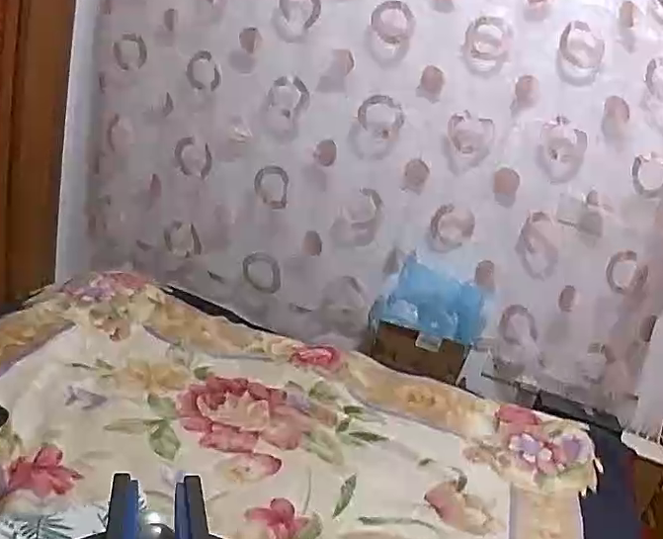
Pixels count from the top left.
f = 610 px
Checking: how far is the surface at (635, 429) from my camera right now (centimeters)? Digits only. 199.6
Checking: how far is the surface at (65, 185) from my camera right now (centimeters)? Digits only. 235.5
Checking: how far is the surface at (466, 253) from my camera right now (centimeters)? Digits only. 208.4
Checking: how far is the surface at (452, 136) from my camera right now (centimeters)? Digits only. 200.4
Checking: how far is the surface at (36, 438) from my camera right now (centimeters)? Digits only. 90.7
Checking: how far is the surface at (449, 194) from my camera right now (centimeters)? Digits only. 205.5
